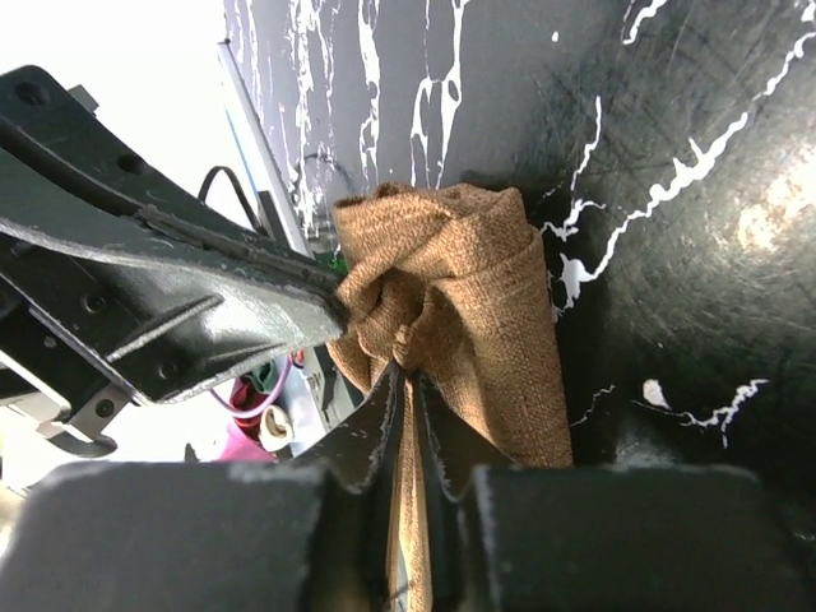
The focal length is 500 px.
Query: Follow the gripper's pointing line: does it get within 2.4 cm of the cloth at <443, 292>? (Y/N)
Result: N
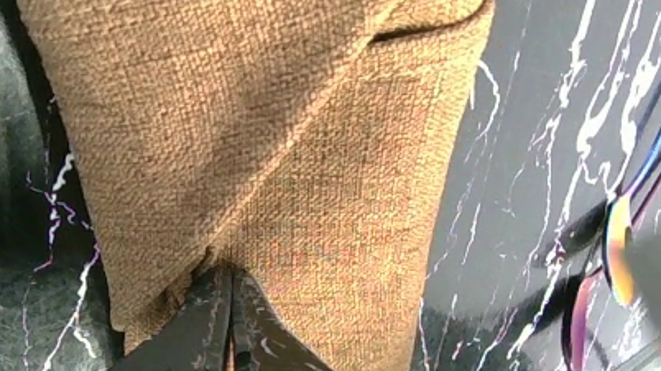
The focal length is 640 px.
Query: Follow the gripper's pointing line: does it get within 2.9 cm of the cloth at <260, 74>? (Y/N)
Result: N
